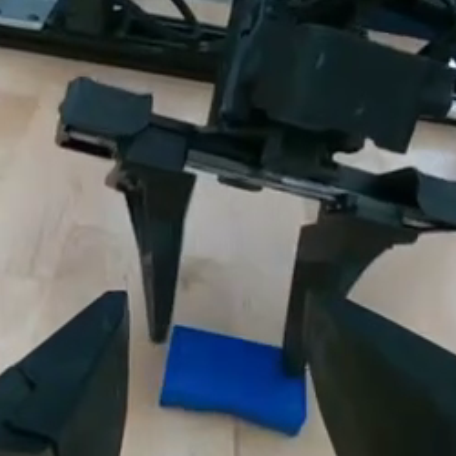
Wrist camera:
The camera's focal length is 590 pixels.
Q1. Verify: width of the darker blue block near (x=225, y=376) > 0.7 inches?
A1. Yes.

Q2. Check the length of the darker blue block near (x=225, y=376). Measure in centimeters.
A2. 6.2

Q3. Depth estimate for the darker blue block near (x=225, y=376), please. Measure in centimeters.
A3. 25.6

